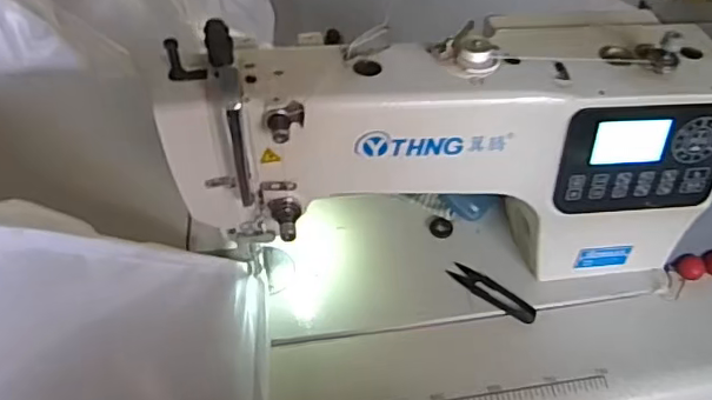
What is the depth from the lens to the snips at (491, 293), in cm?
64.8
